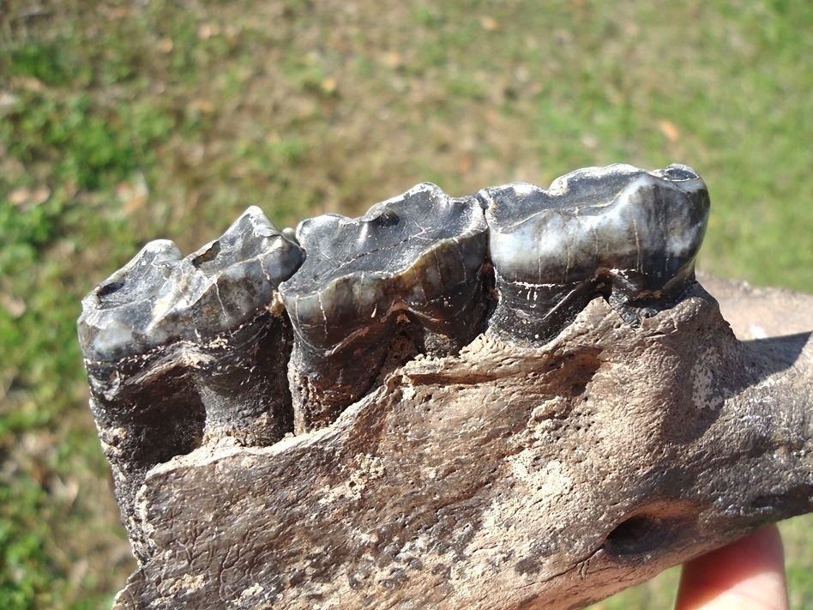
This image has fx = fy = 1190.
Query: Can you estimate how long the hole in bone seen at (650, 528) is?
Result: 1.2 centimeters
